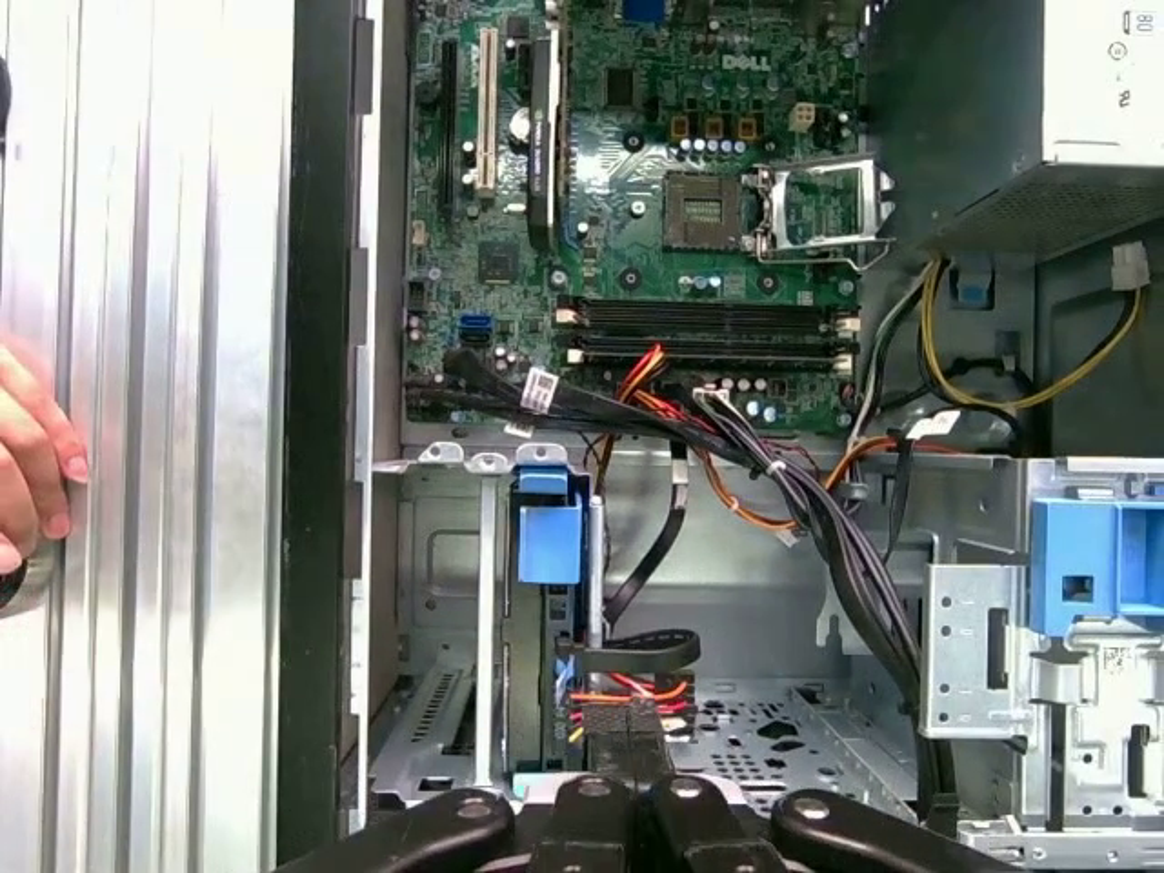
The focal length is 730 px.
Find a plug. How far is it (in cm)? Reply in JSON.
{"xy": [1130, 259], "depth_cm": 32.5}
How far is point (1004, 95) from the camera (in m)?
0.278
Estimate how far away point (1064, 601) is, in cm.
24.1
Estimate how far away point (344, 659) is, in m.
0.232
